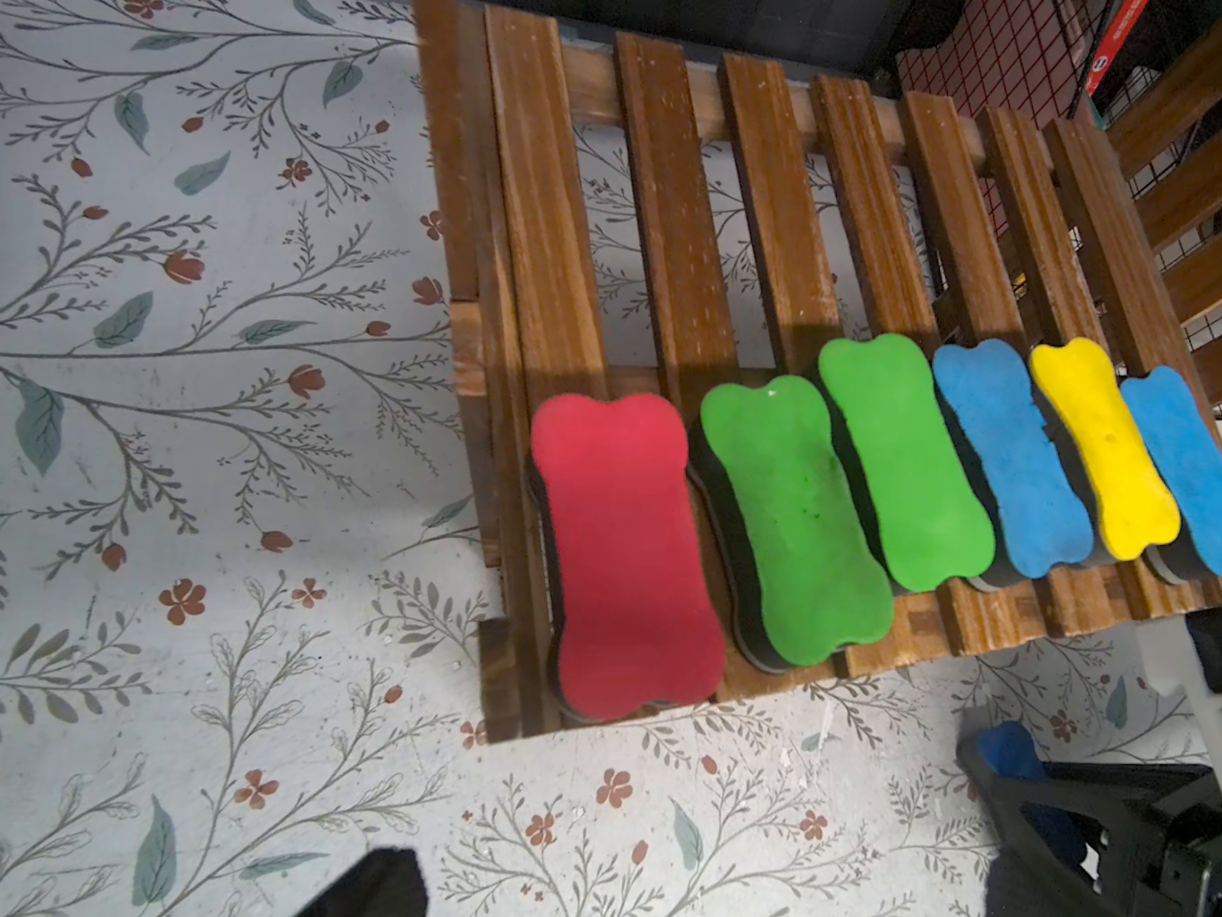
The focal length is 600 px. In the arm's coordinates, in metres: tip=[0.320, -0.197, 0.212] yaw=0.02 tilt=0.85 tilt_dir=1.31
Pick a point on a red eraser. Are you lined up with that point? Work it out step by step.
Red eraser: pixel (639, 645)
Where the gripper would land if it went straight down: (566, 800)
Gap right in the image: about -0.005 m (as if seen from straight overhead; perspective puts the point's pixel right of the landing spot)
Gap up in the image: about 0.037 m
Image right, in the arm's axes = (cos(yaw), sin(yaw)) = (cos(0.02), sin(0.02)) = (1.000, 0.020)
Image up, in the arm's axes = (-sin(yaw), cos(yaw)) = (-0.020, 1.000)
Move = gap right * image right + gap up * image up = -0.005 * (1.000, 0.020) + 0.037 * (-0.020, 1.000) = (-0.006, 0.037) m
Target = tip + move = (0.320, -0.197) + (-0.006, 0.037) = (0.314, -0.160) m
Distance to move = sqrt((-0.006)^2 + 0.037^2) = 0.037 m
Lined up (within 0.02 m)? 0.037 >= 0.02, so no
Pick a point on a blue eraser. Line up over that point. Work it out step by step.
Blue eraser: pixel (978, 374)
Where the gripper would land if it went straight down: (566, 800)
Gap right in the image: about 0.098 m
Gap up in the image: about 0.119 m
Image right, in the arm's axes = (cos(yaw), sin(yaw)) = (cos(0.02), sin(0.02)) = (1.000, 0.020)
Image up, in the arm's axes = (-sin(yaw), cos(yaw)) = (-0.020, 1.000)
Move = gap right * image right + gap up * image up = 0.098 * (1.000, 0.020) + 0.119 * (-0.020, 1.000) = (0.096, 0.121) m
Target = tip + move = (0.320, -0.197) + (0.096, 0.121) = (0.416, -0.076) m
Distance to move = sqrt(0.096^2 + 0.121^2) = 0.154 m
Lined up to begin with (within 0.02 m)? 0.154 >= 0.02, so no
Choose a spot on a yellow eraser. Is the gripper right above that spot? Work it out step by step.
Yellow eraser: pixel (1074, 370)
Where the gripper would land if it went straight down: (566, 800)
Gap right in the image: about 0.137 m
Gap up in the image: about 0.126 m
Image right, in the arm's axes = (cos(yaw), sin(yaw)) = (cos(0.02), sin(0.02)) = (1.000, 0.020)
Image up, in the arm's axes = (-sin(yaw), cos(yaw)) = (-0.020, 1.000)
Move = gap right * image right + gap up * image up = 0.137 * (1.000, 0.020) + 0.126 * (-0.020, 1.000) = (0.134, 0.129) m
Target = tip + move = (0.320, -0.197) + (0.134, 0.129) = (0.454, -0.068) m
Distance to move = sqrt(0.134^2 + 0.129^2) = 0.186 m
Lined up (within 0.02 m)? 0.186 >= 0.02, so no
